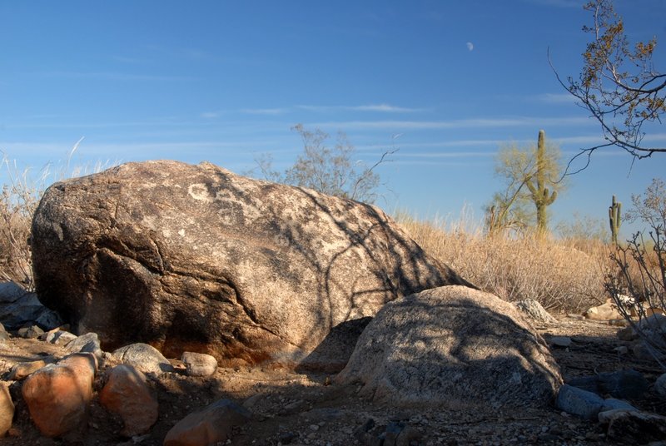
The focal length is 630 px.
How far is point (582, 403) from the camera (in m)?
3.465
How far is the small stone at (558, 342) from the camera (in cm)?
571.7
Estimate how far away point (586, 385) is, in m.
3.994
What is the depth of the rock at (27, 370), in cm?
378.3
